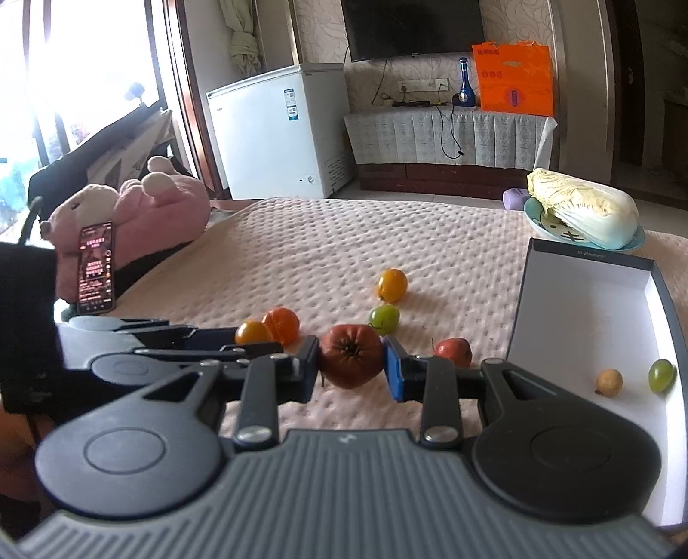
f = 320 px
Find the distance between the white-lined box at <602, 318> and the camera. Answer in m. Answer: 0.249 m
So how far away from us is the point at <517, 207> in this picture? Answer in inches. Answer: 57.3 in
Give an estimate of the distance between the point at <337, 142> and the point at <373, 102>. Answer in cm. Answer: 46.1 cm
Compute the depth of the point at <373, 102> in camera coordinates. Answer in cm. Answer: 207.8 cm
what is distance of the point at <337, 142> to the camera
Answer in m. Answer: 1.963 m
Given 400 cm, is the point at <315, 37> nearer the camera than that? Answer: yes
